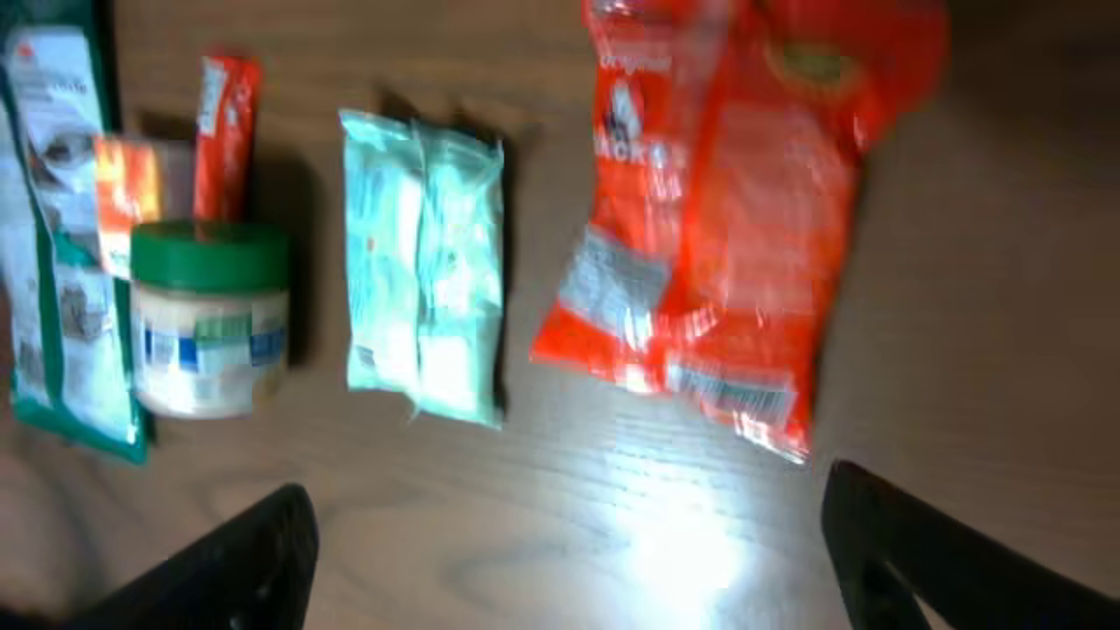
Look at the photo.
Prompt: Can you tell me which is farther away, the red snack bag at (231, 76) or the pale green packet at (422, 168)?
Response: The red snack bag.

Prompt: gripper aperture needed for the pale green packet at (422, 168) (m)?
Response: 0.068m.

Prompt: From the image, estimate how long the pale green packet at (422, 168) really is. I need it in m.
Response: 0.125m.

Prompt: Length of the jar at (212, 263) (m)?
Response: 0.091m.

